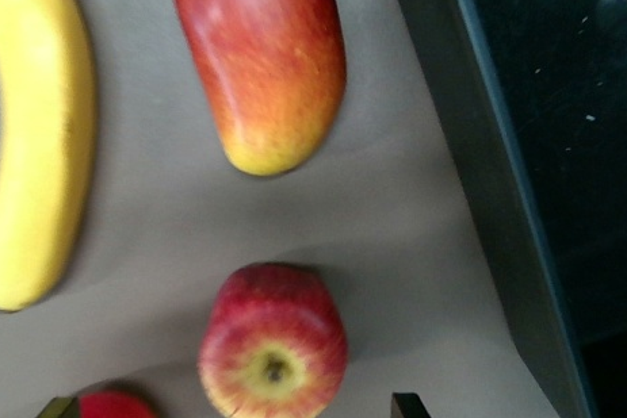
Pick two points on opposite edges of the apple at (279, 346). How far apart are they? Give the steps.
True size: about 6.3 cm
Edge pixels: (201, 346), (347, 346)
Apparent size = 347 - 201 = 146 px
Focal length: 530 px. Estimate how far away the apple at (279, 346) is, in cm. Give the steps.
Distance from the camera = focal length * true size / apparent size = 530 * 6.3 / 146 = 22.9 cm
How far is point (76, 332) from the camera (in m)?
0.282
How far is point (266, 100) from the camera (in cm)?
20.3
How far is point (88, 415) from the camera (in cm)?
25.1
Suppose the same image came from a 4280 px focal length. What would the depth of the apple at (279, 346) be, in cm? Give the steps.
Distance from the camera = focal length * true size / apparent size = 4280 * 6.3 / 146 = 184.7 cm
